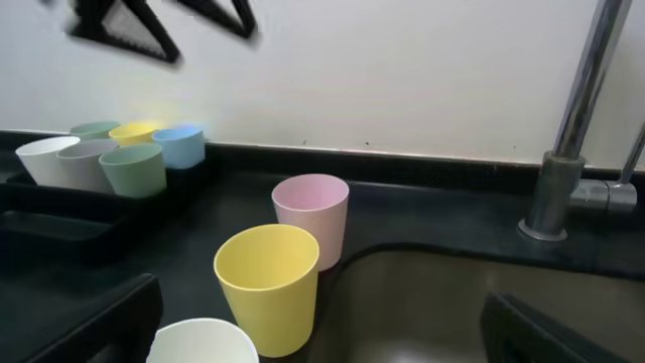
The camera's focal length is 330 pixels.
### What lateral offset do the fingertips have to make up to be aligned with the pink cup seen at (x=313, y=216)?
Something like 20 millimetres left.

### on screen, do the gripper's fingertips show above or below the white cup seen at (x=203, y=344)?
The gripper's fingertips appear above the white cup seen at (x=203, y=344) in the photo.

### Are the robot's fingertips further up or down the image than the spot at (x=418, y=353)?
The robot's fingertips are further up in the image.

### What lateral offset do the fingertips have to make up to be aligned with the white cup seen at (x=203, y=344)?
Something like 91 millimetres left.

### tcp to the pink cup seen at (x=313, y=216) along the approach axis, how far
175 millimetres or so.

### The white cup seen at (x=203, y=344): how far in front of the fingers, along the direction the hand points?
60 millimetres.

